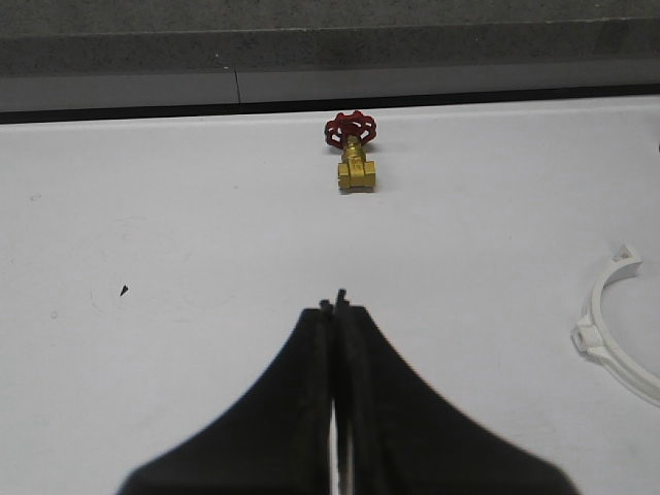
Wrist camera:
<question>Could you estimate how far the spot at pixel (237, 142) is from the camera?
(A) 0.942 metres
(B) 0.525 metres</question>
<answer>(B)</answer>
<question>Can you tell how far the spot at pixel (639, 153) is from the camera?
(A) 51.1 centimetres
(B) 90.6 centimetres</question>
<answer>(A)</answer>
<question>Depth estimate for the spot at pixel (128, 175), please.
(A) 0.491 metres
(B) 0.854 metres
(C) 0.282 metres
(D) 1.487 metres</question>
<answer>(A)</answer>
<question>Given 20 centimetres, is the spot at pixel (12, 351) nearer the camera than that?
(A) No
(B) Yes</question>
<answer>(A)</answer>
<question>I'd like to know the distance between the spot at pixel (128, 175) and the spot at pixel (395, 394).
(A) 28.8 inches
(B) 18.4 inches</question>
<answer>(B)</answer>
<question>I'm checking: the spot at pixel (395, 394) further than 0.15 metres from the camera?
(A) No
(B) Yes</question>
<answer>(A)</answer>
